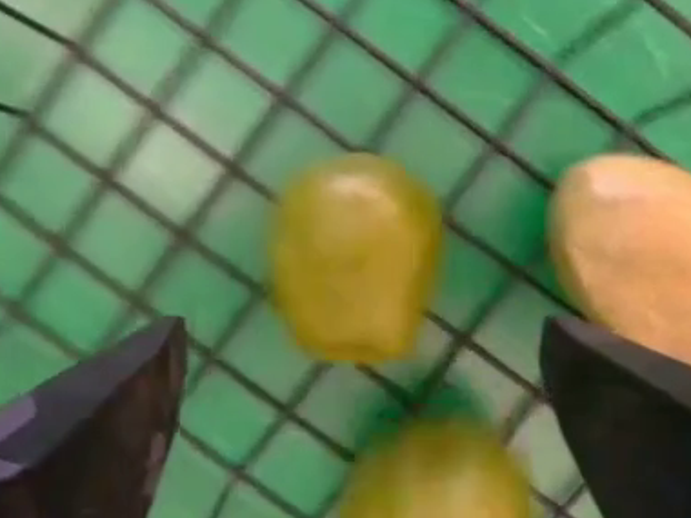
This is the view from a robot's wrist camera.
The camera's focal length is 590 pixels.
For the fingertips to meet the fruit at (x=662, y=275), what sideways, vertical and forward/back shift is required (centimetres)?
=> 6.7 centimetres to the right, 0.4 centimetres up, 2.8 centimetres forward
